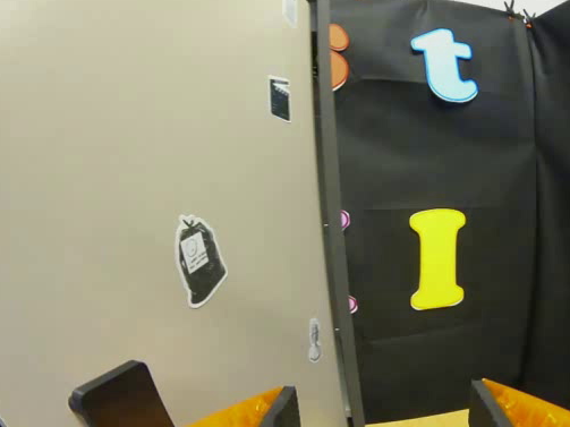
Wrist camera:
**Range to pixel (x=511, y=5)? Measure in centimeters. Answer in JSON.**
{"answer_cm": 90.6}

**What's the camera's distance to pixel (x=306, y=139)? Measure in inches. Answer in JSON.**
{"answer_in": 15.8}

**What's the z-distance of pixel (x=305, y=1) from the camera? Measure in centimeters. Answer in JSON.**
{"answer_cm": 40.6}

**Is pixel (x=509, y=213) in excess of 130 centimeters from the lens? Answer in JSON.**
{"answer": false}

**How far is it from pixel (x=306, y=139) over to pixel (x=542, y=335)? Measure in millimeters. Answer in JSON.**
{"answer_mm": 1038}

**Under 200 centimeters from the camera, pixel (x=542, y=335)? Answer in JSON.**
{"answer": true}

